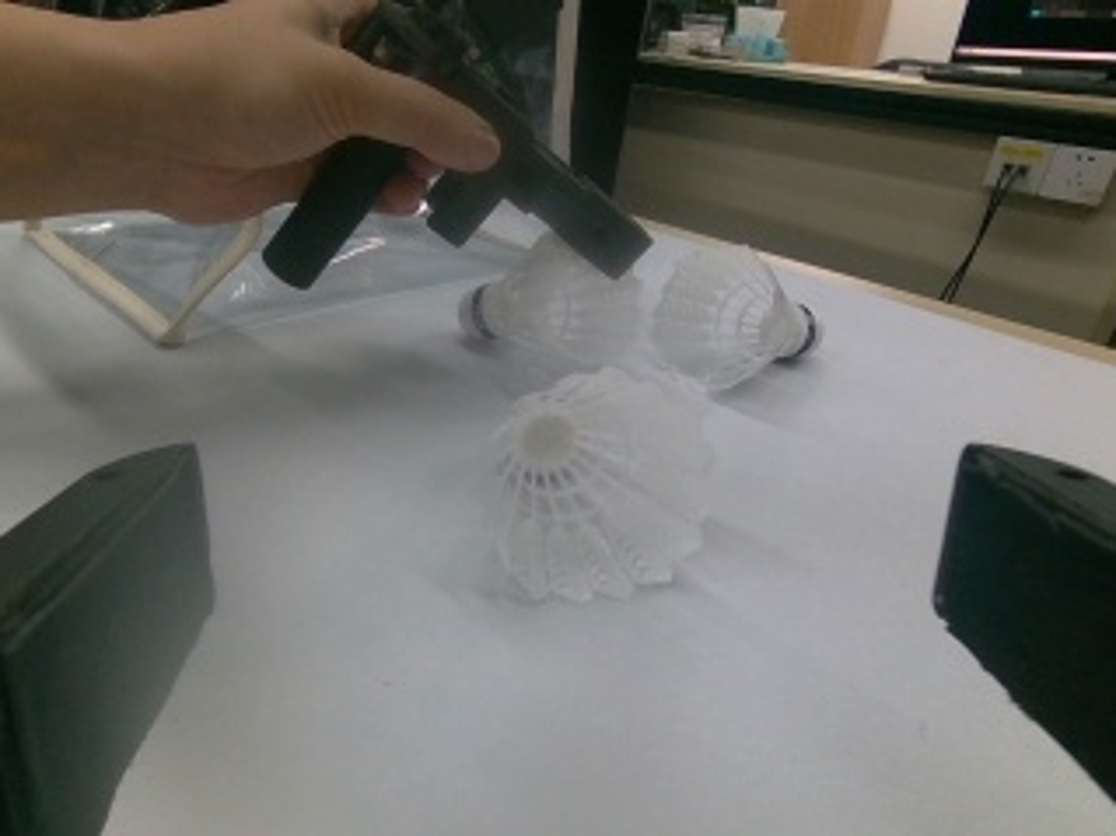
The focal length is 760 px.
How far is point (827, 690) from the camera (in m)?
0.18
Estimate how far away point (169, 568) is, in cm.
8.0
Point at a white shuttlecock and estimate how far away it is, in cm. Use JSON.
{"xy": [729, 320], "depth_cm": 33.0}
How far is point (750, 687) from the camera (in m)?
0.18
